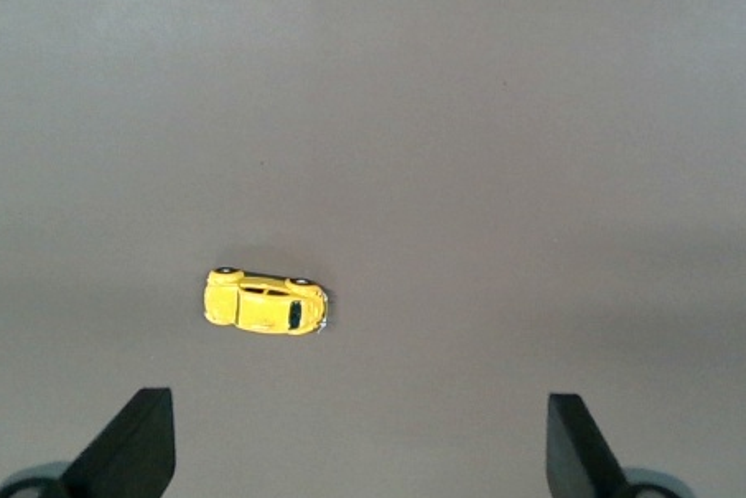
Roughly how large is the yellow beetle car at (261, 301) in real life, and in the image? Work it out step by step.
Actual size ~ 10.6 cm
Edge pixels: (204, 293), (326, 312)
Size in the image = sqrt((326 - 204)**2 + (312 - 293)**2) = 123 px
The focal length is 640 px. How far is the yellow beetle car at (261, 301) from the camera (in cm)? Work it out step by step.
Depth = focal length * actual size / size in the image = 640 * 10.6 / 123 = 55.2 cm
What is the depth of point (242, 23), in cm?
53.1
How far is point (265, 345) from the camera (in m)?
0.57
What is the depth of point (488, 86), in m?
0.53
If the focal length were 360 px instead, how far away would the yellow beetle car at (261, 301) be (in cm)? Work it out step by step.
Depth = focal length * actual size / size in the image = 360 * 10.6 / 123 = 31.0 cm
